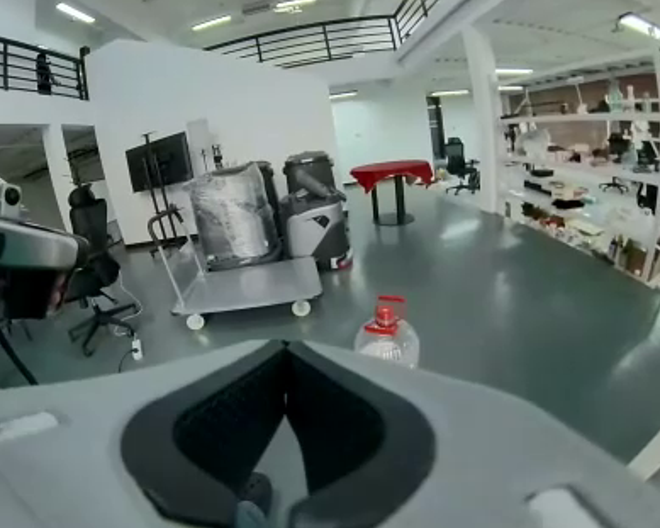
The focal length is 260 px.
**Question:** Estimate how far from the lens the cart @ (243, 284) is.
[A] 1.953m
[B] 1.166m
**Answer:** [A] 1.953m

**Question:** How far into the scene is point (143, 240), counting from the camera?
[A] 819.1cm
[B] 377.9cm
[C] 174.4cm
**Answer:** [B] 377.9cm

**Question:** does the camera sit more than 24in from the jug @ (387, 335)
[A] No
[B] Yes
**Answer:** [B] Yes

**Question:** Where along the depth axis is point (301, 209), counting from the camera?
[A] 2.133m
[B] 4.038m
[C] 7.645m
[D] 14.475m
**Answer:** [A] 2.133m

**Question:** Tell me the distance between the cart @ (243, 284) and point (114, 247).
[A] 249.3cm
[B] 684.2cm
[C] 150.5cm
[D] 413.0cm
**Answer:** [D] 413.0cm

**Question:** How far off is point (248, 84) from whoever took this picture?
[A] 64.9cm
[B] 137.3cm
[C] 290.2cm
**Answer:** [C] 290.2cm

